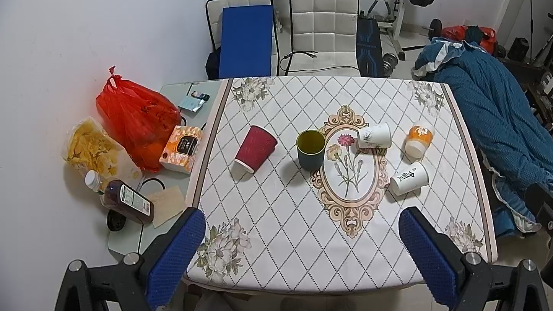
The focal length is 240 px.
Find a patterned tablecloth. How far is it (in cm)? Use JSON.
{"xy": [285, 224], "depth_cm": 55.3}
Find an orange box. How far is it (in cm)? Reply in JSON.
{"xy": [181, 148], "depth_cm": 62.4}
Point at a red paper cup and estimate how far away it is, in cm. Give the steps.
Pixel: (255, 148)
Opposite edges: (245, 165), (267, 131)
Size in pixels = sqrt((267 - 245)^2 + (165 - 131)^2) = 40 px
Actual size: about 10.6 cm
Distance from the camera = focal length * actual size / size in pixels = 240 * 10.6 / 40 = 63.6 cm
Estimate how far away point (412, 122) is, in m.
0.713
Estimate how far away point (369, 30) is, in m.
1.967
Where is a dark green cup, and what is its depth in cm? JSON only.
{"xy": [310, 149], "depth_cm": 60.1}
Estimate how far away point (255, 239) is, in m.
0.532
